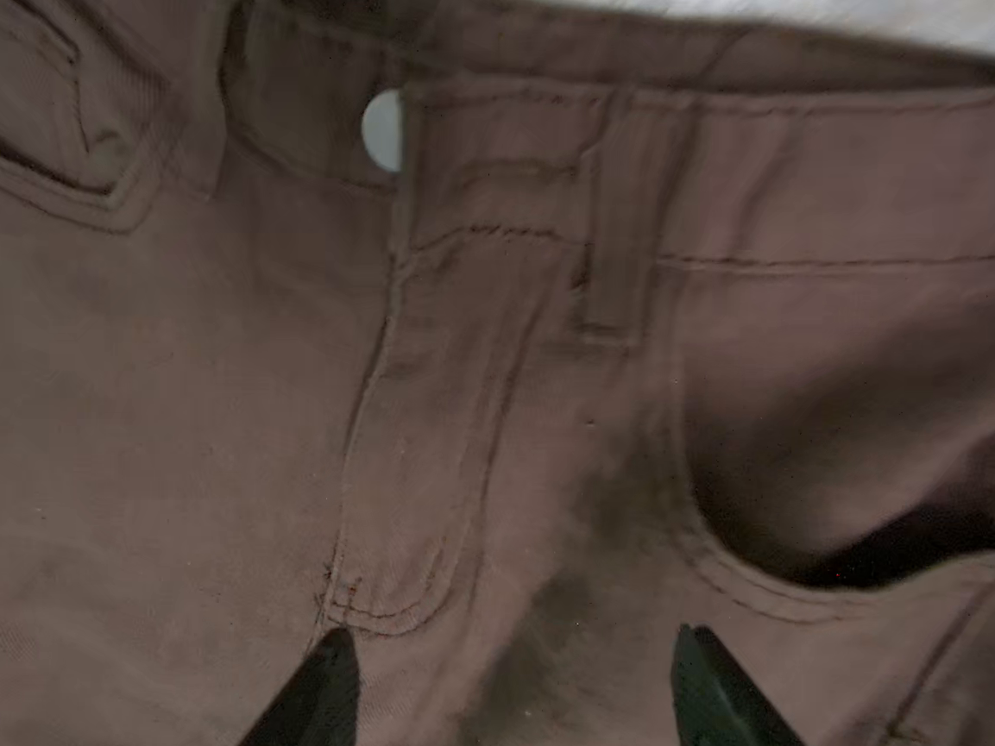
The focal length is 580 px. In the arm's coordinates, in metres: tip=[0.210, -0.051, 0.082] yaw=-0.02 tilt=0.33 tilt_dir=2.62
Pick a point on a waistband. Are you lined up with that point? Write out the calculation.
Waistband: pixel (707, 144)
Spot straight below the gripper: (580, 446)
Gap right in the picture ≈ 0.026 m
Gap up in the picture ≈ 0.074 m
Picture right, in the arm's axes = (cos(yaw), sin(yaw)) = (cos(-0.02), sin(-0.02)) = (1.000, -0.020)
Picture up, in the arm's axes = (-sin(yaw), cos(yaw)) = (0.020, 1.000)
Move = gap right · picture right + gap up · picture up = 0.026 · (1.000, -0.020) + 0.074 · (0.020, 1.000) = (0.027, 0.073) m
New position = tip + move = (0.210, -0.051) + (0.027, 0.073) = (0.237, 0.022) m
Length of the move = √(0.027² + 0.073²) = 0.078 m
Lined up (within 0.02 m)? 0.078 ≥ 0.02, so no
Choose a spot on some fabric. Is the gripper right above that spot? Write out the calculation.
Fabric: pixel (804, 341)
Spot straight below the gripper: (580, 446)
Gap right in the picture ≈ 0.051 m
Gap up in the picture ≈ 0.033 m
Picture right, in the arm's axes = (cos(yaw), sin(yaw)) = (cos(-0.02), sin(-0.02)) = (1.000, -0.020)
Picture up, in the arm's axes = (-sin(yaw), cos(yaw)) = (0.020, 1.000)
Move = gap right · picture right + gap up · picture up = 0.051 · (1.000, -0.020) + 0.033 · (0.020, 1.000) = (0.052, 0.032) m
New position = tip + move = (0.210, -0.051) + (0.052, 0.032) = (0.262, -0.019) m
Length of the move = √(0.052² + 0.032²) = 0.061 m
Lined up (within 0.02 m)? 0.061 ≥ 0.02, so no
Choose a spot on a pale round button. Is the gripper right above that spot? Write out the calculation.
Pale round button: pixel (384, 115)
Spot straight below the gripper: (580, 446)
Gap right in the picture ≈ -0.054 m
Gap up in the picture ≈ 0.080 m
Picture right, in the arm's axes = (cos(yaw), sin(yaw)) = (cos(-0.02), sin(-0.02)) = (1.000, -0.020)
Picture up, in the arm's axes = (-sin(yaw), cos(yaw)) = (0.020, 1.000)
Move = gap right · picture right + gap up · picture up = -0.054 · (1.000, -0.020) + 0.080 · (0.020, 1.000) = (-0.052, 0.081) m
New position = tip + move = (0.210, -0.051) + (-0.052, 0.081) = (0.158, 0.030) m
Length of the move = √((-0.052)² + 0.081²) = 0.096 m
Lined up (within 0.02 m)? 0.096 ≥ 0.02, so no
